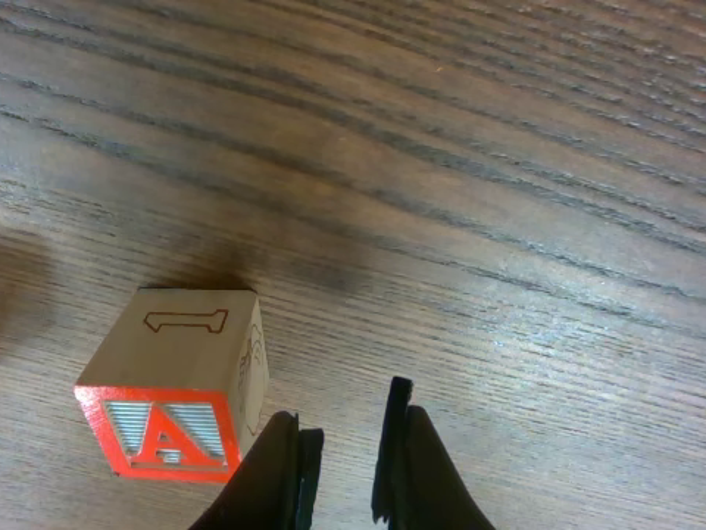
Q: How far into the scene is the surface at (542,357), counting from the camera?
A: 12 centimeters
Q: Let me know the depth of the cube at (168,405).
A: 9 centimeters
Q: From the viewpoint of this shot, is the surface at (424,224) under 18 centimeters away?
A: Yes
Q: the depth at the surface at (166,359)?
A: 9 centimeters
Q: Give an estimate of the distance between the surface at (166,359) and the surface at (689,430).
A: 14 centimeters
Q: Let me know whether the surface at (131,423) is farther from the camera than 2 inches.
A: Yes
